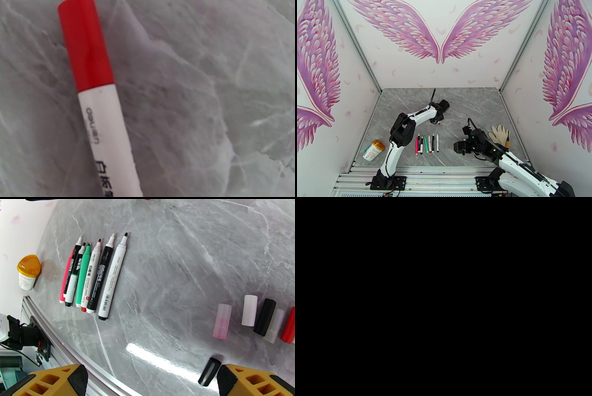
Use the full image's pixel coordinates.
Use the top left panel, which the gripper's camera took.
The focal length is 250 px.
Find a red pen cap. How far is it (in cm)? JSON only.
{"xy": [85, 42], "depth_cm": 9.3}
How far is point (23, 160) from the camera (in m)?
0.110
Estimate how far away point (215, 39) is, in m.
0.108
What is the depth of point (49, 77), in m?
0.108
